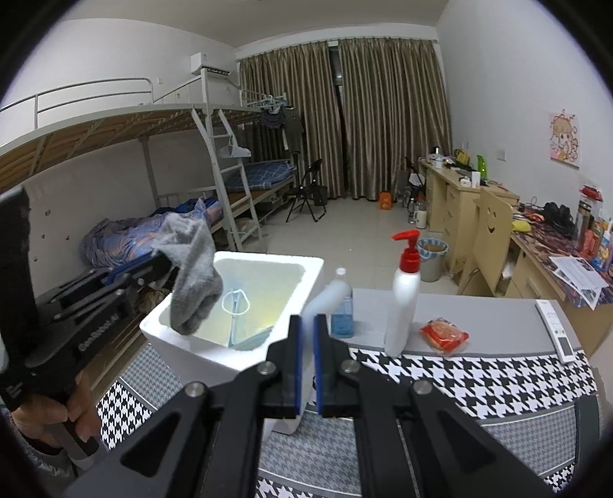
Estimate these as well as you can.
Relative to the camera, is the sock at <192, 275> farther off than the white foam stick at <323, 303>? yes
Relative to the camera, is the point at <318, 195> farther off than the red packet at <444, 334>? yes
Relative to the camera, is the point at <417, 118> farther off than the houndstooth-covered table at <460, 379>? yes
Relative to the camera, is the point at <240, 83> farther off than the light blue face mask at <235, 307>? yes
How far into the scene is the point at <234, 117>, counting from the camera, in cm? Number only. 239.1
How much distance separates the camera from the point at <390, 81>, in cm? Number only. 255.0
